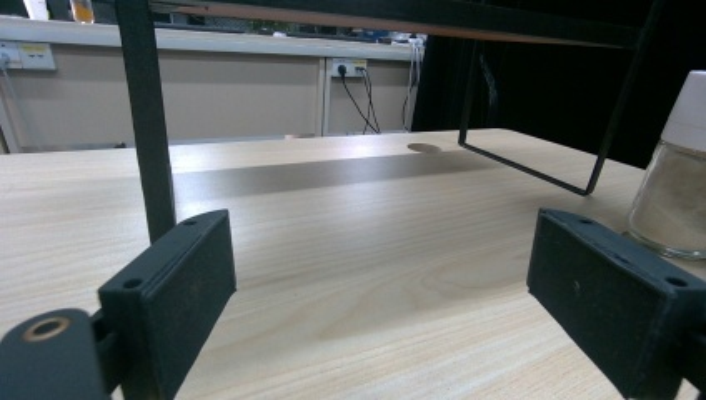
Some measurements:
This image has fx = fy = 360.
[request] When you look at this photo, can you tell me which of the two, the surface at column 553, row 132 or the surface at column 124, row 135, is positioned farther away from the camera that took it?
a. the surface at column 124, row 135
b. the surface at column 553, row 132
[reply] a
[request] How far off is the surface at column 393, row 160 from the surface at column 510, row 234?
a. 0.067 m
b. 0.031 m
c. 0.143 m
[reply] c
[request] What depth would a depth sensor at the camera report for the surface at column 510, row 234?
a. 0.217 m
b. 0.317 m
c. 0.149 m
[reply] a
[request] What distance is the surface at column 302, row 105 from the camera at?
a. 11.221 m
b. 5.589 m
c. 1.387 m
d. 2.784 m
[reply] c
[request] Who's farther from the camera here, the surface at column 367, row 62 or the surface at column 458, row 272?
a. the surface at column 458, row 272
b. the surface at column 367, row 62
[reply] b
